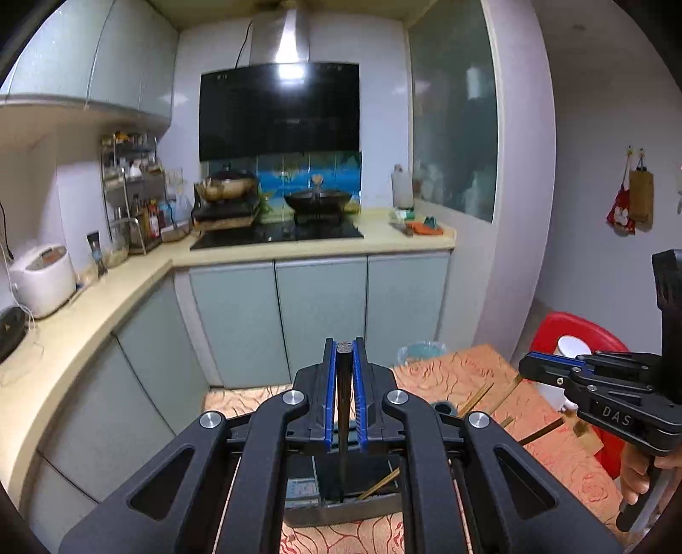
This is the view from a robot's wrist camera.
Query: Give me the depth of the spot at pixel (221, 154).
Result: 1142 mm
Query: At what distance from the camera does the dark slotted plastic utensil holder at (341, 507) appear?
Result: 192 mm
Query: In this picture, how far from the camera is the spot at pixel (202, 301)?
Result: 998 mm
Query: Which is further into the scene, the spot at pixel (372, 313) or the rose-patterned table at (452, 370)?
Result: the spot at pixel (372, 313)
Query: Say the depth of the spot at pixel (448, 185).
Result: 1078 mm
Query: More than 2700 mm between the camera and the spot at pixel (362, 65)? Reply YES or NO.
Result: NO
